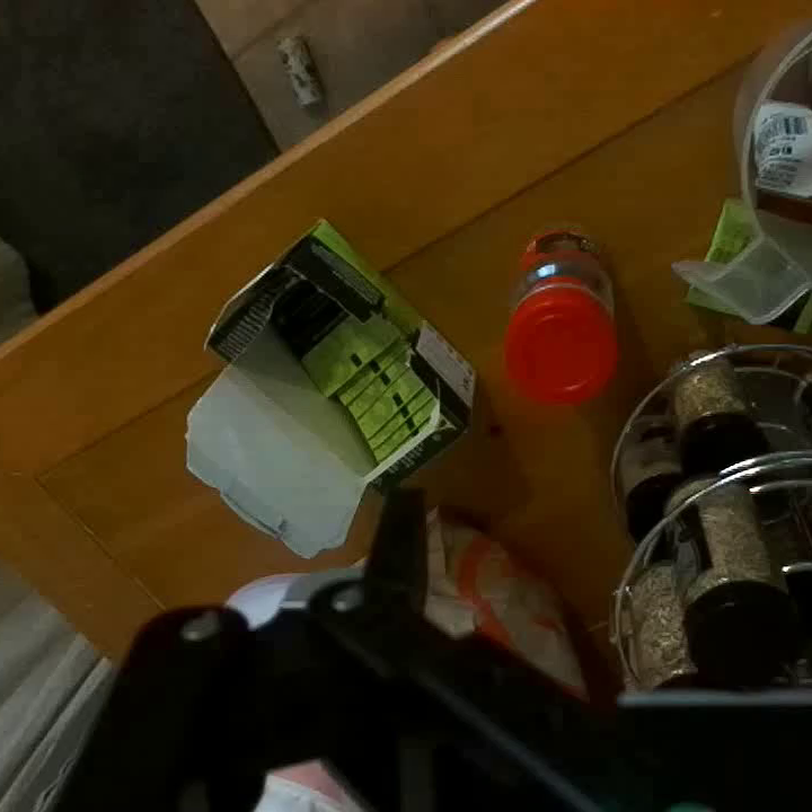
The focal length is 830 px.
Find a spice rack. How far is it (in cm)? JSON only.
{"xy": [803, 471], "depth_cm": 41.2}
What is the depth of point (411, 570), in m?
0.13
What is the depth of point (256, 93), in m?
1.27
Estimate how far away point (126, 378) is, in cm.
56.1
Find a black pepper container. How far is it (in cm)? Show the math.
Pixel: (743, 633)
Edge pixels: (680, 597), (784, 577)
Size in the image = √((784 - 680)² + (597 - 577)²) = 106 px
Physical size ≈ 4.0 cm
Distance from the camera = focal length × physical size / size in the image = 830 × 4.0 / 106 = 31.3 cm
